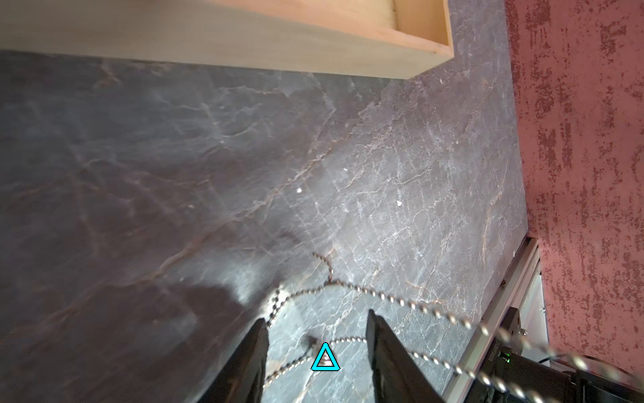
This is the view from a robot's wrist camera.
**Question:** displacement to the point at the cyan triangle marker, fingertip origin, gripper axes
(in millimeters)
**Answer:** right: 4 mm, then down: 49 mm, then forward: 18 mm

